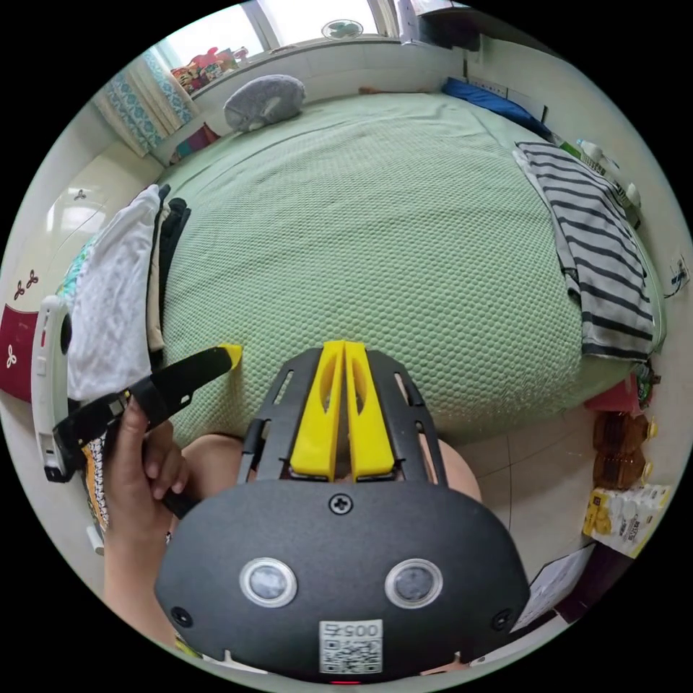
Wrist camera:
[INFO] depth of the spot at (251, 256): 224 millimeters
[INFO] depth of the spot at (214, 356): 161 millimeters
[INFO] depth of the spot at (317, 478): 58 millimeters
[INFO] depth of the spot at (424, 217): 185 millimeters
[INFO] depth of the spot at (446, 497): 44 millimeters
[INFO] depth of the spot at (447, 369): 154 millimeters
